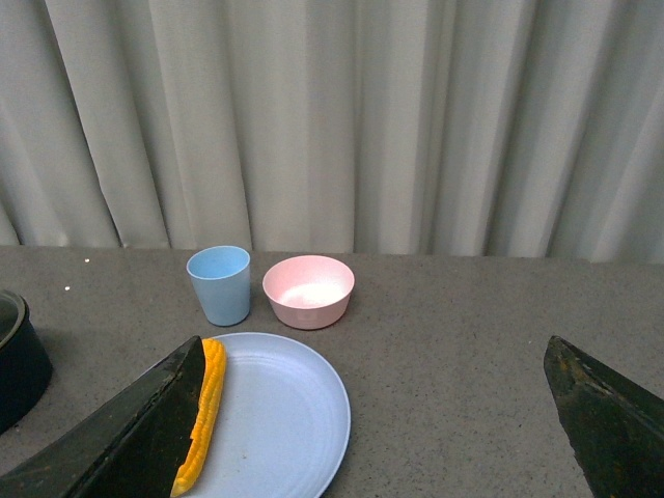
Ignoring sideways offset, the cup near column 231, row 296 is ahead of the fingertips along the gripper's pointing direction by 0.335 m.
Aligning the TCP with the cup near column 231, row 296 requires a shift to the left.
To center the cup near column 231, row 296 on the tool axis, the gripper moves 0.132 m to the left and 0.227 m down.
